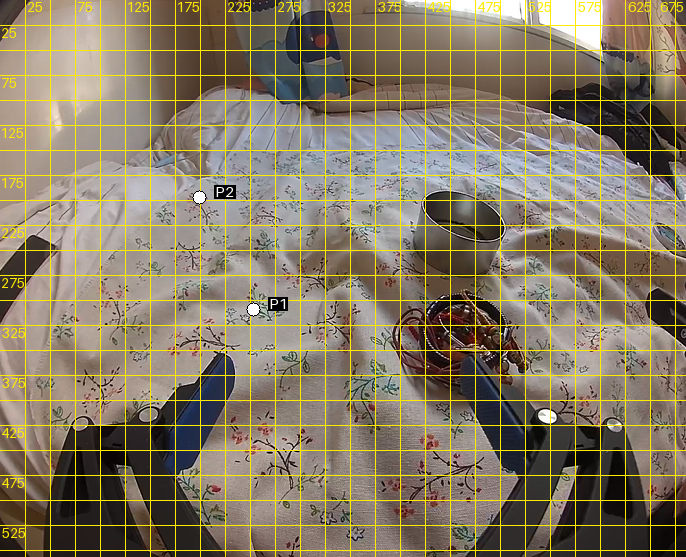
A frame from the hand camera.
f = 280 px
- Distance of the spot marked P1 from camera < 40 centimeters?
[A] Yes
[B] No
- A
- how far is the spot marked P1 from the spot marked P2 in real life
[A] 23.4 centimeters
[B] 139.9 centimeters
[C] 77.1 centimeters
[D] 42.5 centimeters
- A
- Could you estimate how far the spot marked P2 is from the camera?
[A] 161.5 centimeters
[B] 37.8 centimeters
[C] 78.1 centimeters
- B
